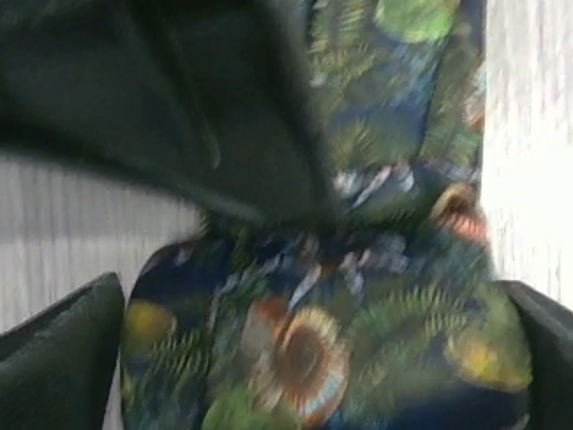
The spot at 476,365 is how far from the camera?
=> 0.116 metres.
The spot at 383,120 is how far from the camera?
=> 0.163 metres.
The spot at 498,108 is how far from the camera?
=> 0.169 metres.
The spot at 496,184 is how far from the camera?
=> 0.170 metres.
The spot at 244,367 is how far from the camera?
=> 0.123 metres.
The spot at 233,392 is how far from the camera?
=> 0.122 metres.
